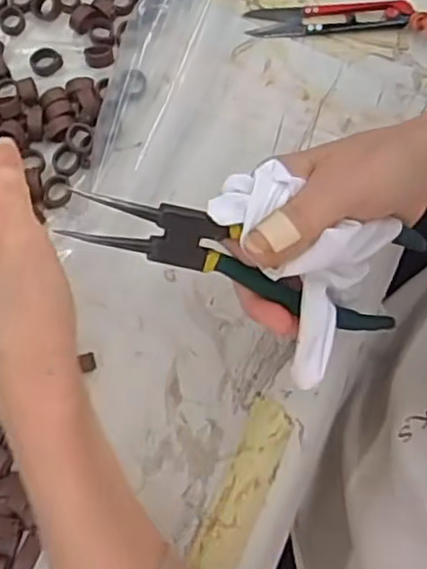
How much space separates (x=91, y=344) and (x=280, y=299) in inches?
4.49

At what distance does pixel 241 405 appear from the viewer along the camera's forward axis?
0.382 meters

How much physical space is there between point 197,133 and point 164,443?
0.184 metres

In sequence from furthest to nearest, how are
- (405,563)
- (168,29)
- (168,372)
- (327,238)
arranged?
1. (168,29)
2. (168,372)
3. (405,563)
4. (327,238)

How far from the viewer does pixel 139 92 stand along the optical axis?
0.415 metres

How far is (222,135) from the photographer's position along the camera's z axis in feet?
1.379

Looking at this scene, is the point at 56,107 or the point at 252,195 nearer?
the point at 252,195

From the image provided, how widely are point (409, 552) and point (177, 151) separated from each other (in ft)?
0.793

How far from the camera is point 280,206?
0.310 m

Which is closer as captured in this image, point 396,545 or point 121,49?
point 396,545

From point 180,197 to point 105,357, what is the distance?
10.5 centimetres

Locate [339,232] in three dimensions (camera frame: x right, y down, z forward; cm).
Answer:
(5.5, -2.4, 30.9)

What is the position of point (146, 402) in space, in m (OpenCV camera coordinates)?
(-0.037, 0.063, 0.379)

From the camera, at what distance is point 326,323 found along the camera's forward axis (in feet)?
1.089

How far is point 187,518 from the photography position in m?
0.368

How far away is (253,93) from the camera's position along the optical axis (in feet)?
1.410

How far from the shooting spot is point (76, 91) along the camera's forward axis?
1.324 feet

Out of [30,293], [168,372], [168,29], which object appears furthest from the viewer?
[168,29]

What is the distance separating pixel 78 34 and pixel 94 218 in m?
0.127

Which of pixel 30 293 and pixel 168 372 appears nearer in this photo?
pixel 30 293

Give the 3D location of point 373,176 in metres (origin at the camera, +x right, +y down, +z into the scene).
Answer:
(0.072, -0.050, 0.314)

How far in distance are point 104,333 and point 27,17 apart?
217 mm

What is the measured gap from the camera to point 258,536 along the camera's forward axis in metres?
0.369
